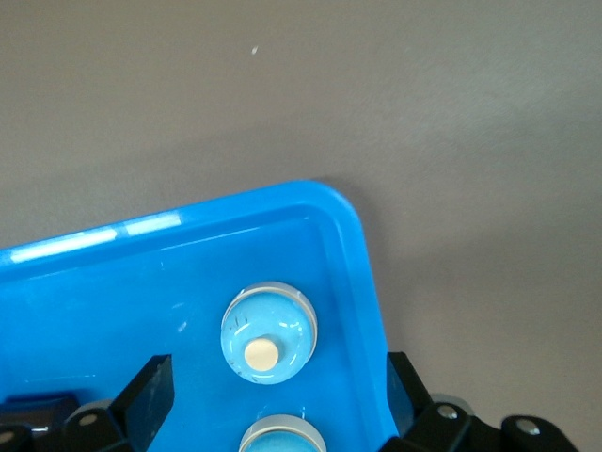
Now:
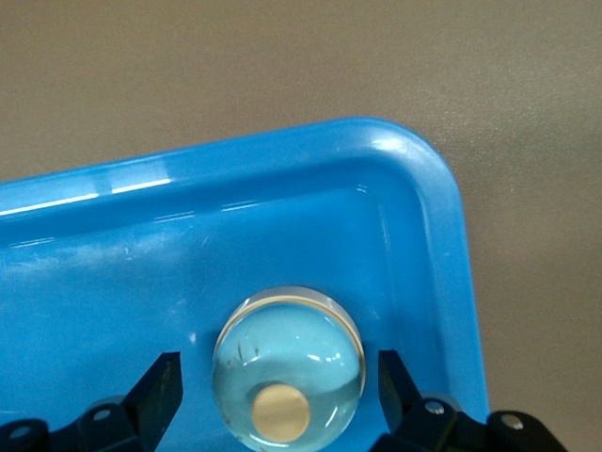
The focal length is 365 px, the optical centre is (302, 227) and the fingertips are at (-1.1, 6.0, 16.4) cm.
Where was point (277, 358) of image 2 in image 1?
[260, 324]
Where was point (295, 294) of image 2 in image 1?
[271, 286]
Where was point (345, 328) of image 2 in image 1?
[303, 306]
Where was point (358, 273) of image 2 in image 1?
[309, 268]
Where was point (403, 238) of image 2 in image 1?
[333, 248]
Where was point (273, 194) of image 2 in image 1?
[252, 224]
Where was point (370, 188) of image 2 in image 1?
[311, 218]
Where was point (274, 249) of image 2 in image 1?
[256, 258]
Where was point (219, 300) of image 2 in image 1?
[223, 292]
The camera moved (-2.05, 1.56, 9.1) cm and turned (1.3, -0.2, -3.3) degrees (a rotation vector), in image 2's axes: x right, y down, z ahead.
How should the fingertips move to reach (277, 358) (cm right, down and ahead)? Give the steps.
In image 1: (260, 324)
Lens distortion: small
With the camera's turn undone = (260, 324) rotated by (-1.3, 0.2, 3.3) degrees = (255, 330)
Shift in y = 330 - 358 = -28 px
Pixels from centre = 330 - 227 = 103 px
Depth = (focal length * move down - pixels from centre * move ahead) / shift = (365 * 1.56 - 103 * 9.1) / (-28) = (569.4 - 937.3) / (-28) = -367.9 / (-28) = 13.1 cm
Right of the camera = (x - centre x) * depth / focal length = (277 - 302) * 13.1 / 365 = -0.9 cm
Down from the camera = (y - centre y) * depth / focal length = (358 - 227) * 13.1 / 365 = 4.7 cm
From the fingertips = (right, down, depth) - fingertips = (-0.9, 4.7, 13.1) - (-1.1, 6.0, 16.4) = (0.2, -1.3, -3.3) cm
Between the fingers? maybe
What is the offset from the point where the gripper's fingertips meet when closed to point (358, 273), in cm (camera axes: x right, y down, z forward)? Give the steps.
In image 1: (309, 268)
Lens distortion: small
With the camera's turn undone = (309, 268) rotated by (-1.3, 0.2, 3.3) degrees = (308, 277)
Shift in x = 308 - 358 = -50 px
Pixels from centre = 308 - 302 = 6 px
Depth = (focal length * move right - pixels from centre * move ahead) / shift = (365 * (-2.05) - 6 * 9.1) / (-50) = (-748.25 - 54.6) / (-50) = -802.85 / (-50) = 16.1 cm
Right of the camera = (x - centre x) * depth / focal length = (358 - 302) * 16.1 / 365 = 2.5 cm
Down from the camera = (y - centre y) * depth / focal length = (273 - 227) * 16.1 / 365 = 2.0 cm
From the fingertips = (right, down, depth) - fingertips = (2.5, 2.0, 16.1) - (-1.1, 6.0, 16.4) = (3.6, -4.0, -0.3) cm
Between the fingers? no
